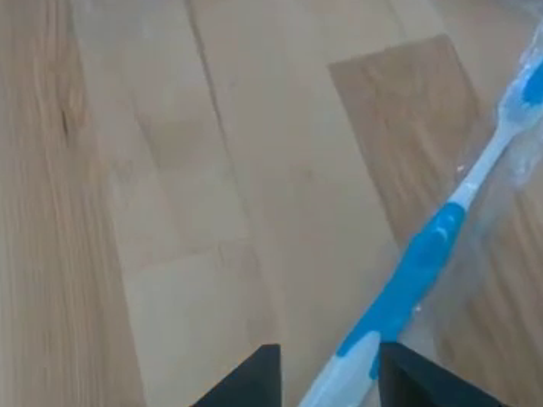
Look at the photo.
State the gripper-frame displacement from the fingertips to the wrapped blue toothbrush at pixel 440,256.
a) right: 0.035 metres; up: 0.008 metres; forward: 0.045 metres b) left: 0.035 metres; up: 0.008 metres; forward: 0.045 metres
a

